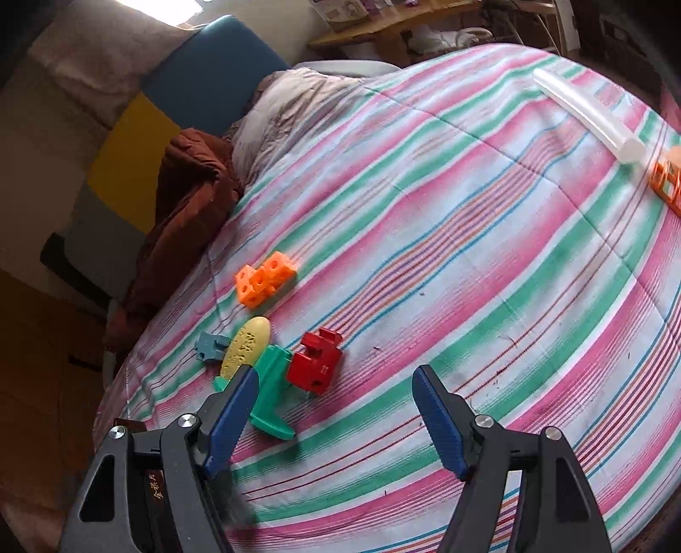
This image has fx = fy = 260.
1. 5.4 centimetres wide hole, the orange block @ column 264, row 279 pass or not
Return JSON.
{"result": true}
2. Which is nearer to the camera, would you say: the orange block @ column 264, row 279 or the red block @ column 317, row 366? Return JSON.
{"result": "red block"}
